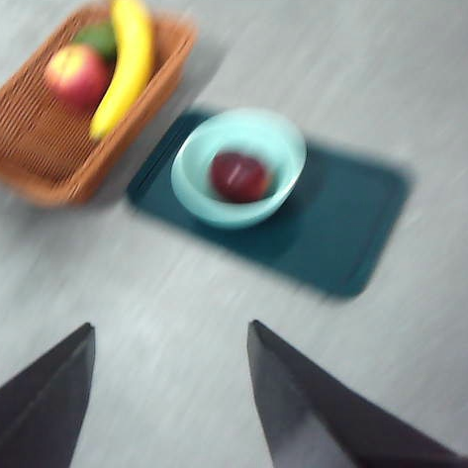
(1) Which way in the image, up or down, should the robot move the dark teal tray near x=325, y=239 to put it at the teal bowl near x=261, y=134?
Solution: up
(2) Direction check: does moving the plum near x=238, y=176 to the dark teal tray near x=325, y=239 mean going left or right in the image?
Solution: right
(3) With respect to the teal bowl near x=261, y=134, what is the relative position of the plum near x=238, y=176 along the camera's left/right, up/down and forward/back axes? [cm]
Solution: left 2.9, down 4.8, back 3.7
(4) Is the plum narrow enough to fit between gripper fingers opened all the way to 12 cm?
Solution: Yep
